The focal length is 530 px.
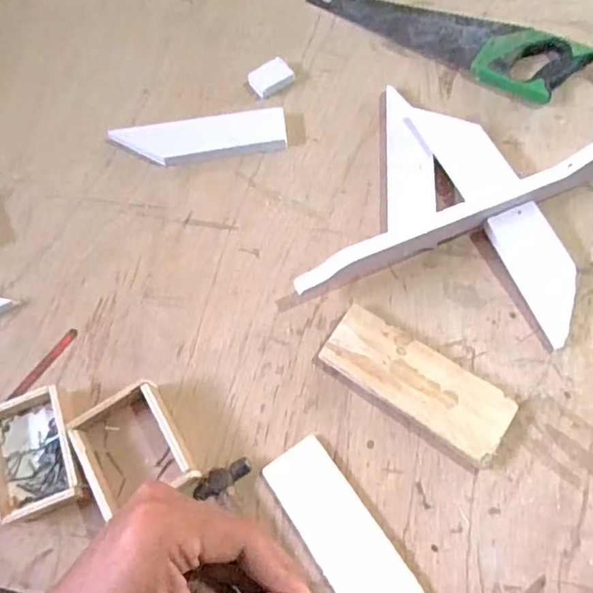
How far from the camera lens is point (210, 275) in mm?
694

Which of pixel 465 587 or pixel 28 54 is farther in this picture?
pixel 28 54

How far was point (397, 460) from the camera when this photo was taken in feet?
1.99

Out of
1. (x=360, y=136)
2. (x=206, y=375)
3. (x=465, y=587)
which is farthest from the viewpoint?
(x=360, y=136)

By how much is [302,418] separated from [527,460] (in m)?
0.26

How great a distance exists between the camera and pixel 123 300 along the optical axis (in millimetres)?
685

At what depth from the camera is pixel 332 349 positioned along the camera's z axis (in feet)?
2.09

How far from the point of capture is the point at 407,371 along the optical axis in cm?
62.4

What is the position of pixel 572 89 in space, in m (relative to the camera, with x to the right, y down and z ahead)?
(0.396, -0.297, 0.763)

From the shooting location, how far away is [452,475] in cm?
59.6

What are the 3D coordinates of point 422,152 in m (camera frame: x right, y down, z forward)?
(0.174, -0.199, 0.733)

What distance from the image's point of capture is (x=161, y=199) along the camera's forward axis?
29.23 inches

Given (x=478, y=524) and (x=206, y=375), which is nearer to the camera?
(x=478, y=524)

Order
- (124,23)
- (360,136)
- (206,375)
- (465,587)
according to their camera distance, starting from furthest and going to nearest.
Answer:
(124,23) → (360,136) → (206,375) → (465,587)

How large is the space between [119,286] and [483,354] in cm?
46.6

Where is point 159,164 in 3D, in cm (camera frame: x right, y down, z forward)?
(-19.6, -18.8, 75.7)

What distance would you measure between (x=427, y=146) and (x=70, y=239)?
1.656ft

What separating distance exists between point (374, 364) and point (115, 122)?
1.698 ft

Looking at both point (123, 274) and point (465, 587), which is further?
point (123, 274)

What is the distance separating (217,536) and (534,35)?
83.1 cm

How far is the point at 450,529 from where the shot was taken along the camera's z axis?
22.74 inches

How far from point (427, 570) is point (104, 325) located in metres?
0.47

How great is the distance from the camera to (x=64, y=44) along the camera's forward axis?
2.736 feet
